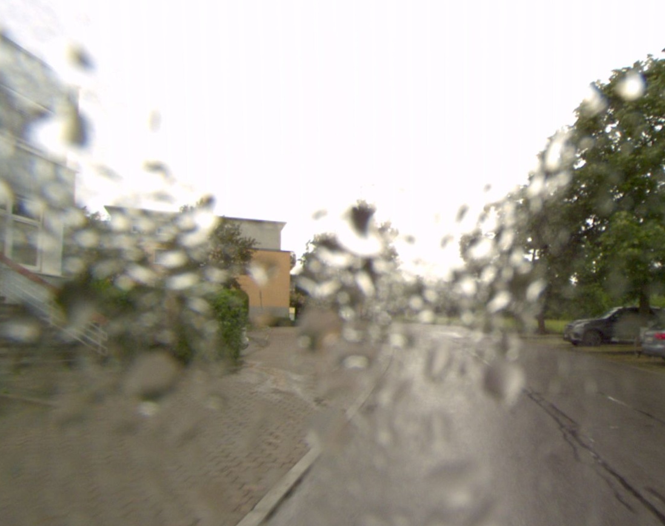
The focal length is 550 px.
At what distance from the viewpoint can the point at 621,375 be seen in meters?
12.1

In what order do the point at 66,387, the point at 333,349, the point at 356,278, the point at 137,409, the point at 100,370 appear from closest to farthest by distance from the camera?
the point at 137,409 < the point at 66,387 < the point at 100,370 < the point at 333,349 < the point at 356,278

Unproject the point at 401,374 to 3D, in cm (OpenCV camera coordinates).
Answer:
(195, 297, 1446)

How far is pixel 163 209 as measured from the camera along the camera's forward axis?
55814mm

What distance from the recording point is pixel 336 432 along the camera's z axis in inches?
301

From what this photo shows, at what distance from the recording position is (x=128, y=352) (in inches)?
537

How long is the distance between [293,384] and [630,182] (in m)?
12.1

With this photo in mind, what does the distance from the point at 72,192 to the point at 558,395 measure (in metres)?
15.9

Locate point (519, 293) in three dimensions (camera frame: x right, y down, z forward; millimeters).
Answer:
(12432, 1940, 34441)

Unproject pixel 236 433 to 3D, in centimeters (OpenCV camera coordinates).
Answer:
(-119, 231, 772)

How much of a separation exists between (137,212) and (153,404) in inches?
1898

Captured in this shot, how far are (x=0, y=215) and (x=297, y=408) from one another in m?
11.4

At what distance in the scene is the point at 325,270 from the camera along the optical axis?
33295 mm

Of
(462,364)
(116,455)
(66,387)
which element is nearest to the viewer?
(116,455)

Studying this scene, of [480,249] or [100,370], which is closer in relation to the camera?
[100,370]

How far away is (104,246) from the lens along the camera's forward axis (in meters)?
38.0

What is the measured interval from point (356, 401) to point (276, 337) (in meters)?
21.0

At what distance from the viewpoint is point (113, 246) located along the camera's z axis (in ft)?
124

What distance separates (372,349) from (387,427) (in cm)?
1501

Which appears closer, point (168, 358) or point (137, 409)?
point (137, 409)

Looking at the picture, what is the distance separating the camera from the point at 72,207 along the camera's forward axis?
759 inches

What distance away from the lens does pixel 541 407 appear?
8512 mm

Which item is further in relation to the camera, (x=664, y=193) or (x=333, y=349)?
(x=333, y=349)
